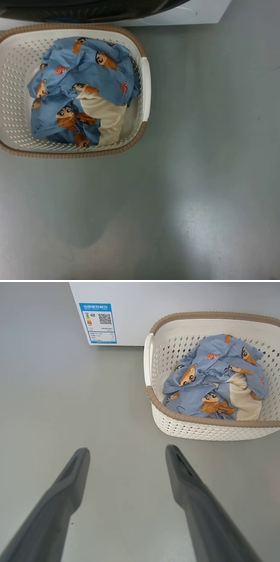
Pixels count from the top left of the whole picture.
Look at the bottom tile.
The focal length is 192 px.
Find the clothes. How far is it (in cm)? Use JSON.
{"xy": [215, 379], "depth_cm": 34.0}
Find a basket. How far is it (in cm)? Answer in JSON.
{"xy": [235, 424], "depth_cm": 26.2}
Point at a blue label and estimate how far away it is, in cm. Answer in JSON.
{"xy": [97, 323], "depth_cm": 40.1}
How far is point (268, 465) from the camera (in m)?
0.364
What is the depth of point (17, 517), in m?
0.342
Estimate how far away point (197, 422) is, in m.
0.267
